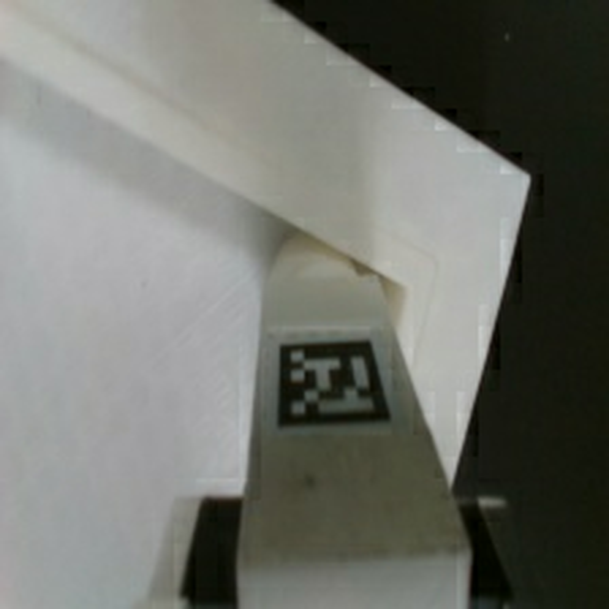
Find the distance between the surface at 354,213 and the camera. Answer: 114 millimeters
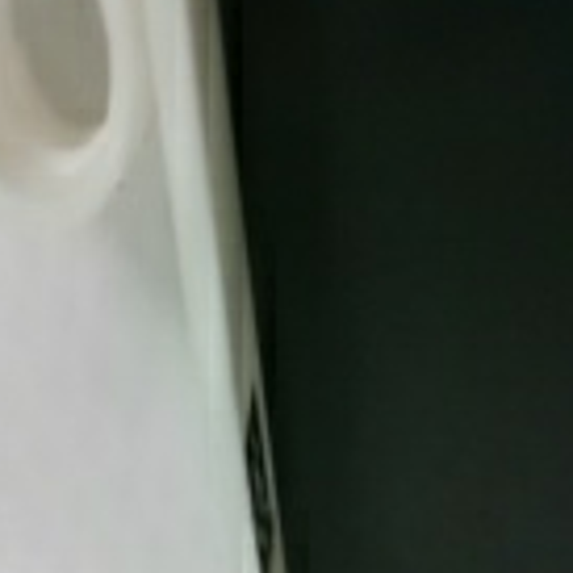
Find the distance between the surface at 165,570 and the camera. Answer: 155 millimeters
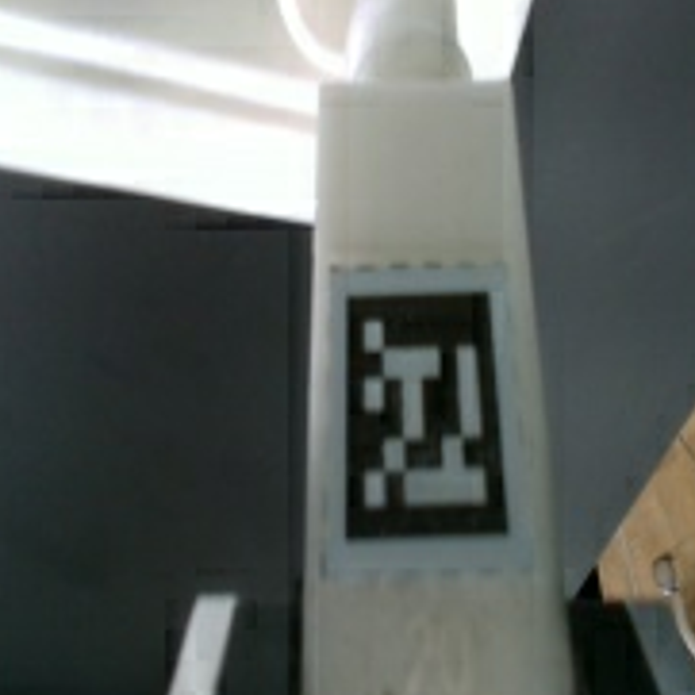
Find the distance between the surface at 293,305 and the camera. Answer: 242 millimeters
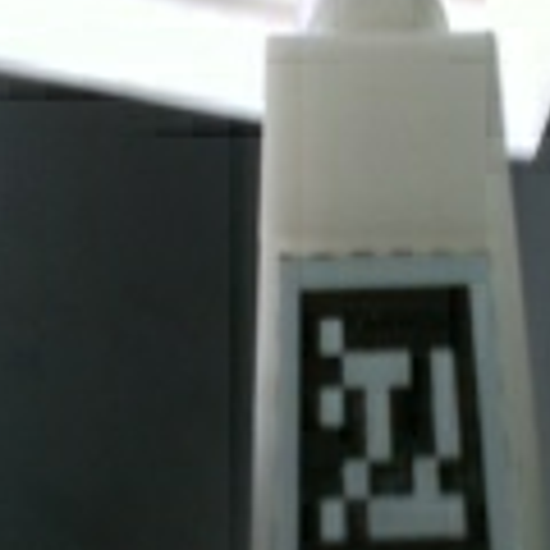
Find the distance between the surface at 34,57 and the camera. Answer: 199 millimeters
